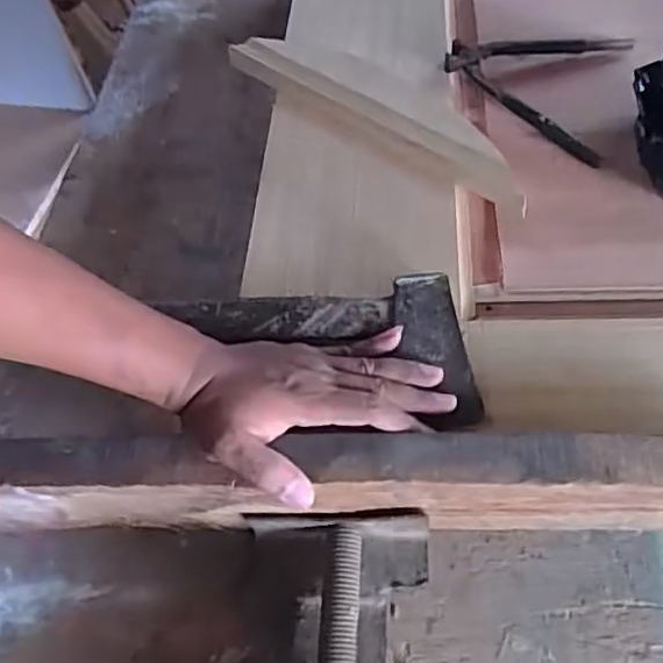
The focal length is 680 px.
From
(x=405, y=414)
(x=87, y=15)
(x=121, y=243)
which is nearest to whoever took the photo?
(x=405, y=414)

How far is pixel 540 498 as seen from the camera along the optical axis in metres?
0.45

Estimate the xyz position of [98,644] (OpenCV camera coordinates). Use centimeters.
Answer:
(-17.1, 23.1, 55.3)

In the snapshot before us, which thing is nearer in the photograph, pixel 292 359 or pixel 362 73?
pixel 292 359

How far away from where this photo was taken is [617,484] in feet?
1.44

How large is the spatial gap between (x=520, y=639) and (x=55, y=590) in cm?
36.1

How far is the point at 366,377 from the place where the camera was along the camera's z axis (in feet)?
1.64

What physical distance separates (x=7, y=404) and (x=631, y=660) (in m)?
0.57

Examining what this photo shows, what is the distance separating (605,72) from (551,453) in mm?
472

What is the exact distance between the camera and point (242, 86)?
920 mm

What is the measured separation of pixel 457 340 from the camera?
524mm

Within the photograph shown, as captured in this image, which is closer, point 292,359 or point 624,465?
point 624,465

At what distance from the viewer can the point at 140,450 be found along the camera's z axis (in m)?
0.50

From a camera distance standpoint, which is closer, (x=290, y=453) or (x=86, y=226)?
(x=290, y=453)

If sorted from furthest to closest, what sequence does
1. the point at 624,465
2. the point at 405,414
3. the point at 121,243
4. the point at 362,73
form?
the point at 121,243 > the point at 362,73 > the point at 405,414 > the point at 624,465

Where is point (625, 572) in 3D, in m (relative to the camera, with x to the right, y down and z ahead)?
(0.227, 0.185, 0.522)

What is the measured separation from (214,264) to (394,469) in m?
0.36

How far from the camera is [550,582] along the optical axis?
525mm

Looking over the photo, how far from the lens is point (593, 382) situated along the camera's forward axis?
1.658 ft

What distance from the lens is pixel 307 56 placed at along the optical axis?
2.255 ft

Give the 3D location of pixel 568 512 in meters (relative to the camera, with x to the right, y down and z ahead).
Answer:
(0.162, 0.123, 0.462)

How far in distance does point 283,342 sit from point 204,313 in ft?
0.23

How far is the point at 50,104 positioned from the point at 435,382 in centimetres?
204.0
